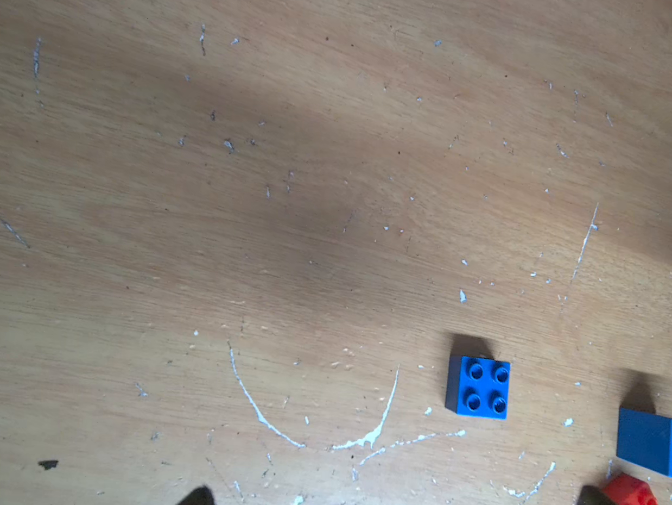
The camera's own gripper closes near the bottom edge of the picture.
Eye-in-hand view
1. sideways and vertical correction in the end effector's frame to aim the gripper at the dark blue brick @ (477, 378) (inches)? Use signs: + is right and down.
(2.1, 2.0)
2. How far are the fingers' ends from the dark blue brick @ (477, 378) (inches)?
5.3
